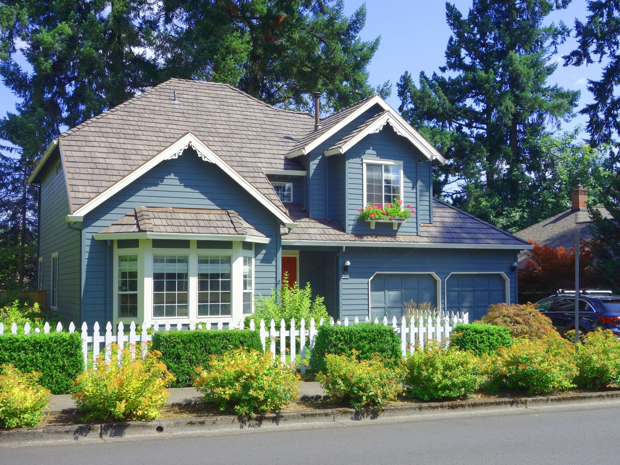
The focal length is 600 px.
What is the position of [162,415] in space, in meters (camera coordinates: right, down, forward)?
(-2.04, 2.54, 8.38)

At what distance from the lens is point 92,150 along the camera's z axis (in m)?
15.8

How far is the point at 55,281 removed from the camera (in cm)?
1788

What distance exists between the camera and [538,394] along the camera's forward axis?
10190mm

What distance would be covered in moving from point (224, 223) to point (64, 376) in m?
5.67

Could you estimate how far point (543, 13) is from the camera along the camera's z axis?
37.9 m

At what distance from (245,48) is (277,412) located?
2415 cm

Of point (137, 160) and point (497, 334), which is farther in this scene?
point (137, 160)

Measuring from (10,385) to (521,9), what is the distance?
3871cm

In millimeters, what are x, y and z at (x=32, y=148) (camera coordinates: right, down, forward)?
(-12725, -3832, 27772)

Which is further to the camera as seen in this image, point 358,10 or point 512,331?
point 358,10

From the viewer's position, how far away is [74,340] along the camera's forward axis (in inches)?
392

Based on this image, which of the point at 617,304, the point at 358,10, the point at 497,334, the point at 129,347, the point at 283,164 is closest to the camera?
the point at 129,347

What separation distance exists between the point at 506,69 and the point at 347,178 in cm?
2309

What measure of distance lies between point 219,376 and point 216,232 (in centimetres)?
602

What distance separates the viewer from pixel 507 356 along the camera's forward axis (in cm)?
1042

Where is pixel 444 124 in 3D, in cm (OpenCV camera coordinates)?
(855, -682, 3827)

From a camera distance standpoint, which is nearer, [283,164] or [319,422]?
[319,422]

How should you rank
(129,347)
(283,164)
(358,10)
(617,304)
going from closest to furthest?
1. (129,347)
2. (617,304)
3. (283,164)
4. (358,10)

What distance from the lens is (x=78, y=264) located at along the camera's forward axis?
14.7 meters

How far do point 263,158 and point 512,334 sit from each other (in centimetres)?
905

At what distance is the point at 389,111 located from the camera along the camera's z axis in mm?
18690

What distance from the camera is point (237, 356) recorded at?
8.84 meters
